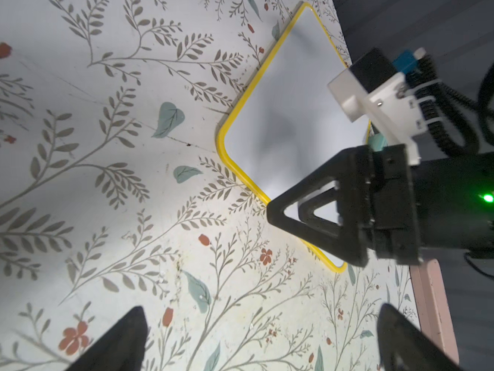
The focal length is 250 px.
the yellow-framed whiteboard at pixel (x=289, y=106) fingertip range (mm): 234
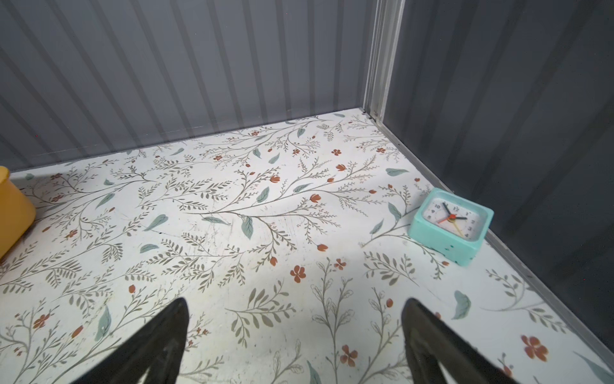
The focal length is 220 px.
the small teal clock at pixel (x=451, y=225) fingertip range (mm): 210
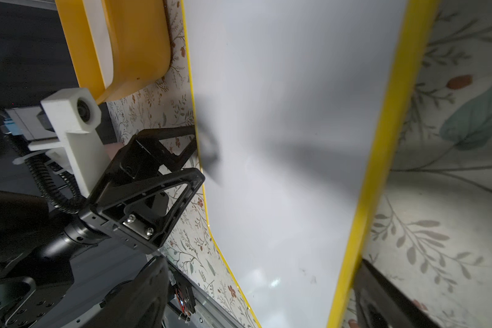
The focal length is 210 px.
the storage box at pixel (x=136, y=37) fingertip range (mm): 253
